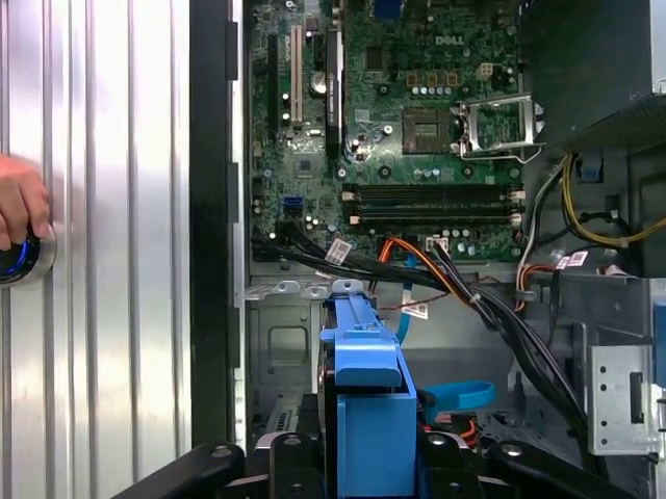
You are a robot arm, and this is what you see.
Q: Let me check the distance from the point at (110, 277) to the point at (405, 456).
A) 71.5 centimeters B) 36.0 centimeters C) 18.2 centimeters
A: B) 36.0 centimeters
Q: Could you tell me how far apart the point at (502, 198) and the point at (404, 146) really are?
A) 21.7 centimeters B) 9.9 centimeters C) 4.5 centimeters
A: B) 9.9 centimeters
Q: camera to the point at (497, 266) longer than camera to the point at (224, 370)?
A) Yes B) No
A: A) Yes
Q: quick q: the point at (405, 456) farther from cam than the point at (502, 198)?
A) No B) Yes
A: A) No
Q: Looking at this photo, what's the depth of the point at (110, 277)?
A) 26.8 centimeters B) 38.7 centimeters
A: B) 38.7 centimeters
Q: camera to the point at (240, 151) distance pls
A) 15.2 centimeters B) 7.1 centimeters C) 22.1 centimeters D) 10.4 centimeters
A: C) 22.1 centimeters
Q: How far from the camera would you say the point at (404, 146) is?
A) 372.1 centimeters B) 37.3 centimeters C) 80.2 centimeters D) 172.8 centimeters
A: B) 37.3 centimeters
